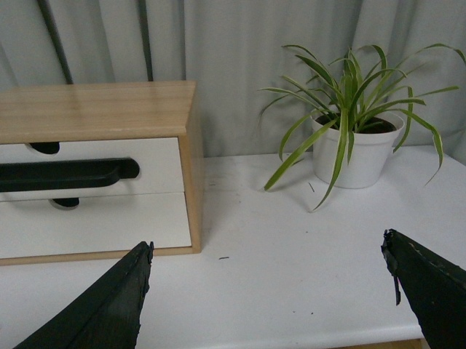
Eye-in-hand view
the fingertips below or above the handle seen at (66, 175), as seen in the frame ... below
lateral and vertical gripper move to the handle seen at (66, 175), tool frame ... 20.5 cm to the left, 9.8 cm down
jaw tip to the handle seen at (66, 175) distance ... 31.5 cm
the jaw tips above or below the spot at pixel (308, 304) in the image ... above
